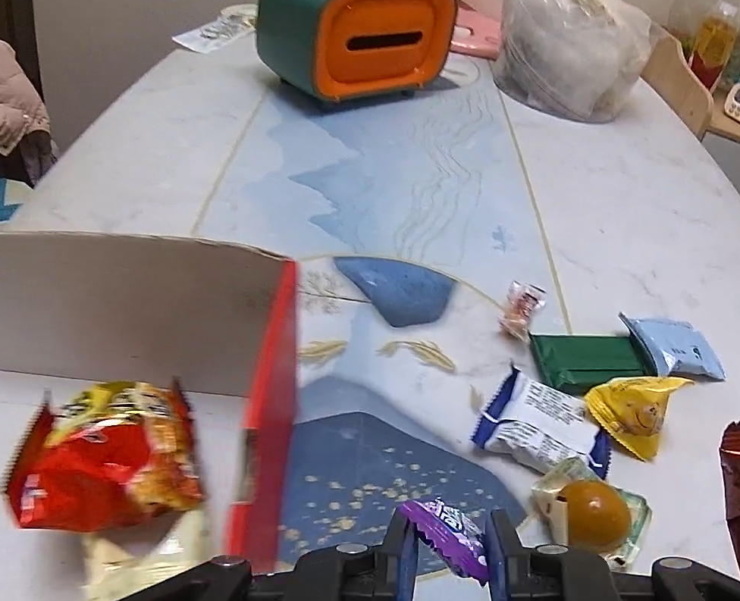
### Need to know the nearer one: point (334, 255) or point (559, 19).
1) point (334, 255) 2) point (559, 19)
1

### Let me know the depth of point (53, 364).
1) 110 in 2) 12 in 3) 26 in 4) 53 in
2

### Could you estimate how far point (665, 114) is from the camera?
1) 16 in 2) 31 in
2

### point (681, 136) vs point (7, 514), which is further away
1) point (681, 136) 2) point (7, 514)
1

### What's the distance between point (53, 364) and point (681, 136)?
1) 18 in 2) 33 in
2

